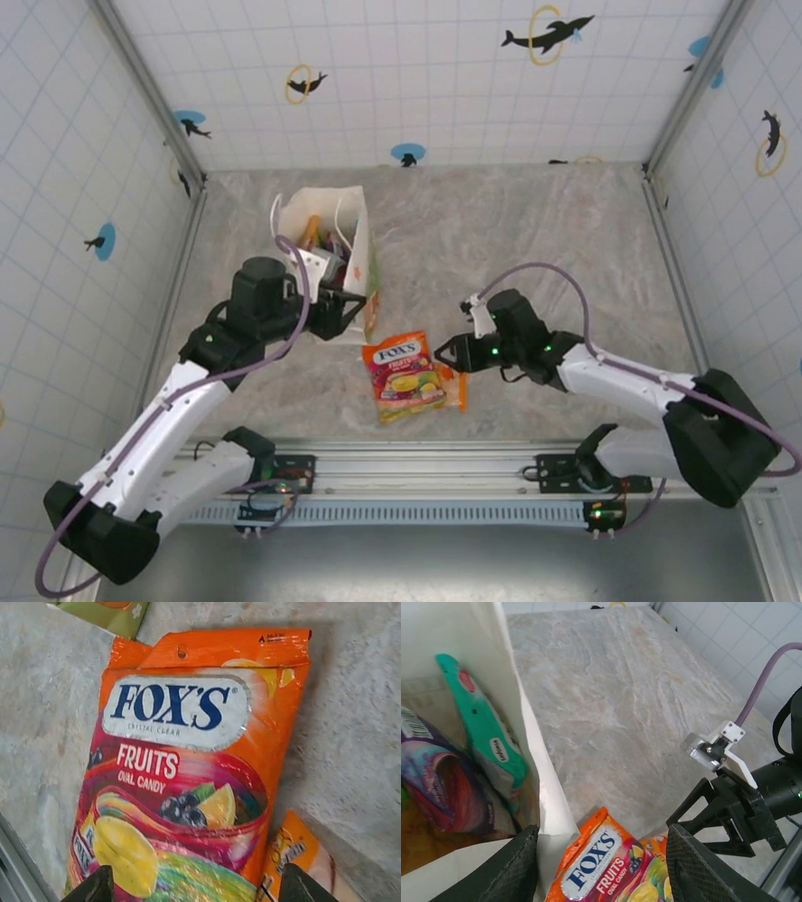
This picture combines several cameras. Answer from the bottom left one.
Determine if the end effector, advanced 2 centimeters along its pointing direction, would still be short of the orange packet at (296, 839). Yep
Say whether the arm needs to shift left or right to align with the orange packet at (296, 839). Right
